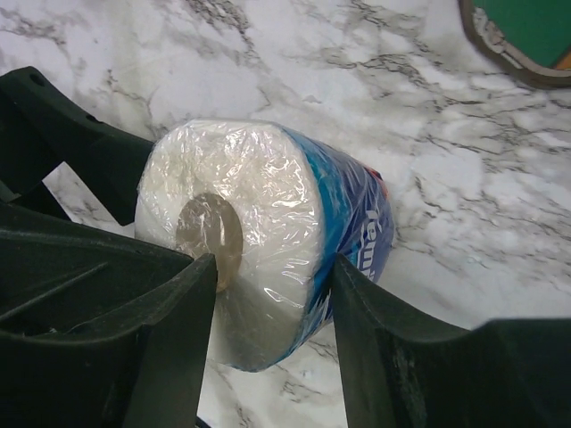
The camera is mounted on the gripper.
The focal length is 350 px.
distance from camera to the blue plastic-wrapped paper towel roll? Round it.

13 cm.

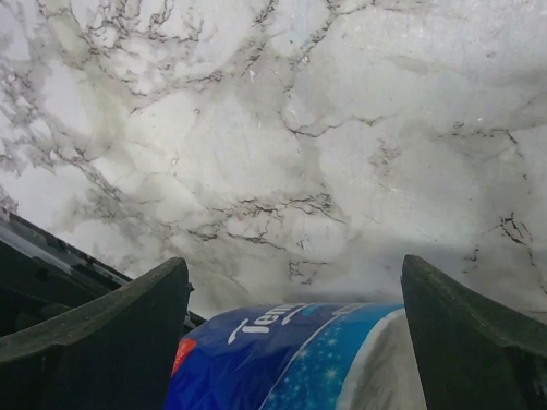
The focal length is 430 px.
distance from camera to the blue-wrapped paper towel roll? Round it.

14 cm.

